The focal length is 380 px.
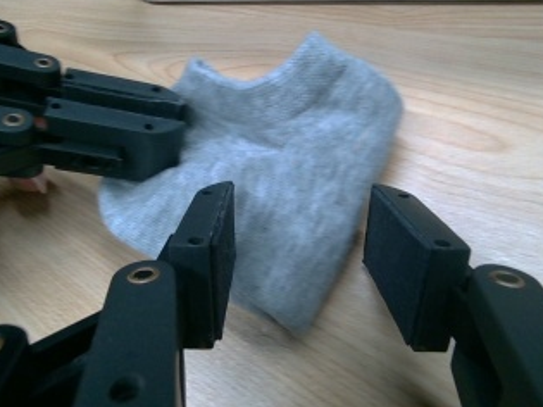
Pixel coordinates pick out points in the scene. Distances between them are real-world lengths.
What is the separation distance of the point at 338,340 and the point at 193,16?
188 millimetres

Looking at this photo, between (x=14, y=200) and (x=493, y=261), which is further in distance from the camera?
(x=14, y=200)

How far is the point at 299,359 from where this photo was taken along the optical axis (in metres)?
0.10

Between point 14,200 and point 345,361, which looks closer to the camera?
point 345,361

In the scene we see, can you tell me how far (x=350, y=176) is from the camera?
0.10 meters

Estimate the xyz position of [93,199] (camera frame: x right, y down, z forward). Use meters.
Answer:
(-0.075, -0.002, 0.156)

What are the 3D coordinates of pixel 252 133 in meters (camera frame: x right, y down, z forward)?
(-0.006, -0.022, 0.117)

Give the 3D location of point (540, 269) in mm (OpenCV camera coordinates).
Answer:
(68, 17, 94)

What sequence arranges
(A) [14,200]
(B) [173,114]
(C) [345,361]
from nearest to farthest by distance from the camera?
(C) [345,361] < (B) [173,114] < (A) [14,200]

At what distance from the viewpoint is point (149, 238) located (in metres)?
0.10

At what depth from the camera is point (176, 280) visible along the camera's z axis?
0.221 feet

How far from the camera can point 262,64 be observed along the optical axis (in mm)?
168

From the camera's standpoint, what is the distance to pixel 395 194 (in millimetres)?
88

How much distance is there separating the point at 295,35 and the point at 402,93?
63mm

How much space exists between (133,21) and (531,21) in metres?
0.20

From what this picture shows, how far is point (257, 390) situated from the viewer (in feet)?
0.33

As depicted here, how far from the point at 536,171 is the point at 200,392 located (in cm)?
11.5

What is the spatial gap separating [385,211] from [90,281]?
10.8 centimetres

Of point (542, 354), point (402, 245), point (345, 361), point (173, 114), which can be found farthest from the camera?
point (173, 114)

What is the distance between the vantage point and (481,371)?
0.06 m

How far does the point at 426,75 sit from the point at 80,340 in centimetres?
13.6

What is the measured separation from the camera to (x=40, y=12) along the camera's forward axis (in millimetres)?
278

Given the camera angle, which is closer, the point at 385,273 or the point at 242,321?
the point at 385,273
